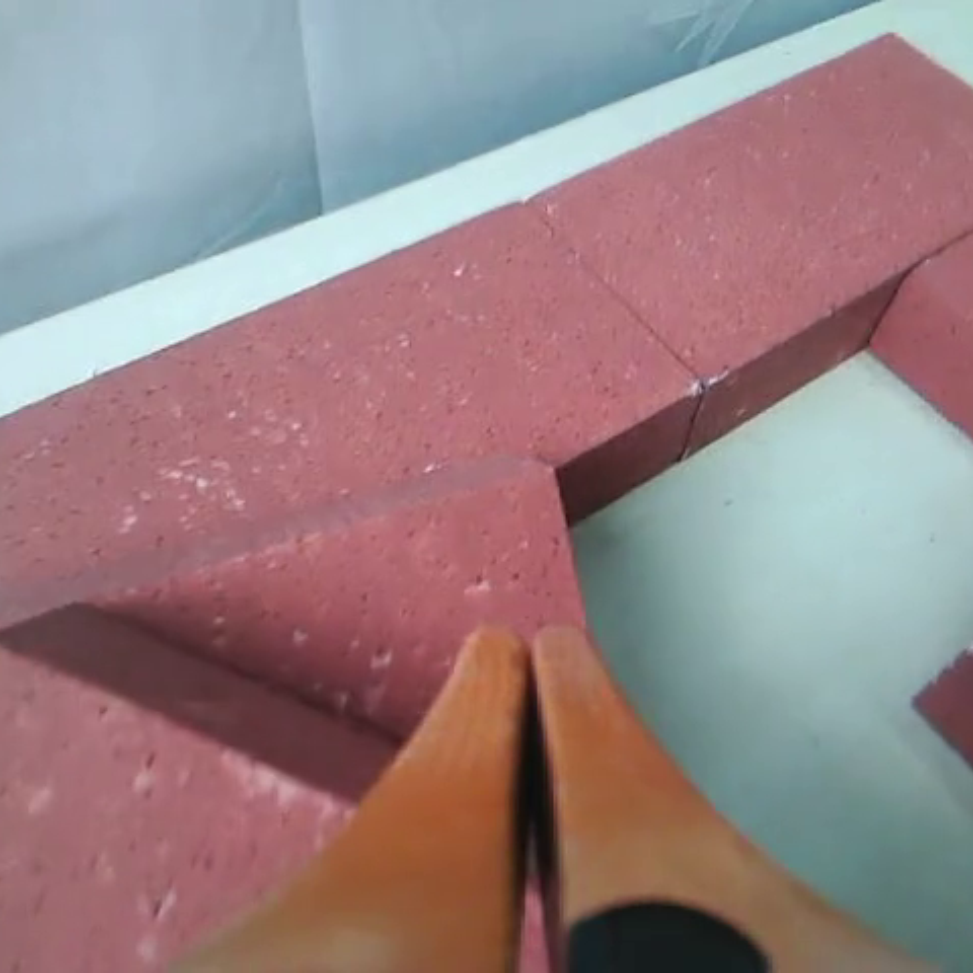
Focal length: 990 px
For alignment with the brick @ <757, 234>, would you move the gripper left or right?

Right.

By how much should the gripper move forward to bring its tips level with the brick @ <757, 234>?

About 0.317 meters.

